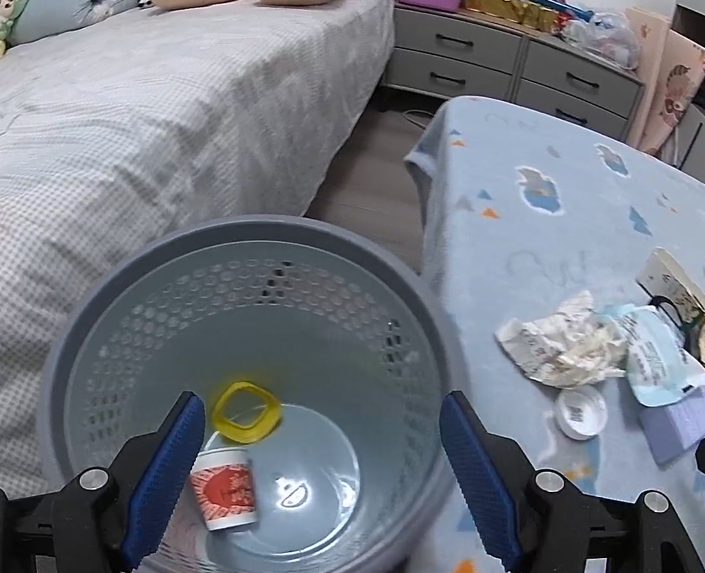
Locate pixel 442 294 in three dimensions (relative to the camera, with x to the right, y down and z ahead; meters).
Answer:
(0.068, 0.006, 0.296)

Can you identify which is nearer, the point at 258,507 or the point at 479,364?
the point at 479,364

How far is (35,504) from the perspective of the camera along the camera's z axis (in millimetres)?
58

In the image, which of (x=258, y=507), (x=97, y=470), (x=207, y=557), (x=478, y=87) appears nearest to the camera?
(x=97, y=470)

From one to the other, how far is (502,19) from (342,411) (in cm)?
144.9

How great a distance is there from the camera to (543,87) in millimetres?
1160

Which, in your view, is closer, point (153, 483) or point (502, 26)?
point (153, 483)

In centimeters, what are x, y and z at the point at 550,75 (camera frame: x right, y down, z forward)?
(69.7, -73.2, 112.1)

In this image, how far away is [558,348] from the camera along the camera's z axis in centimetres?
23.6

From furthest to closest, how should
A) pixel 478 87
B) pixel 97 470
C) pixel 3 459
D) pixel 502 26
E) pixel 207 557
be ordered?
pixel 478 87 > pixel 502 26 > pixel 207 557 > pixel 3 459 > pixel 97 470

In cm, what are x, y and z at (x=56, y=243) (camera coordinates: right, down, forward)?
(-23.3, -3.8, 25.2)

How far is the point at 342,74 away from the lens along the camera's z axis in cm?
80.0

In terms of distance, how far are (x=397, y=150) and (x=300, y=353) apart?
3.349 ft

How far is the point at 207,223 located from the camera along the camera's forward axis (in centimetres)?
28.4

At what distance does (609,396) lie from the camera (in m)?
0.24

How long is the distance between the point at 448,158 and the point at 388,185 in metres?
0.70

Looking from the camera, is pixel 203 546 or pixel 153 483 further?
pixel 203 546

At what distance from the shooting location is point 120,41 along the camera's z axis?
1.871 ft

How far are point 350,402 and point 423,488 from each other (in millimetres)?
236

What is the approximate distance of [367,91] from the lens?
103.9 centimetres

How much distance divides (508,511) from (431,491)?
0.387 ft

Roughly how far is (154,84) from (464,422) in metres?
0.47

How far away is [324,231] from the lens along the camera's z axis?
11.16 inches
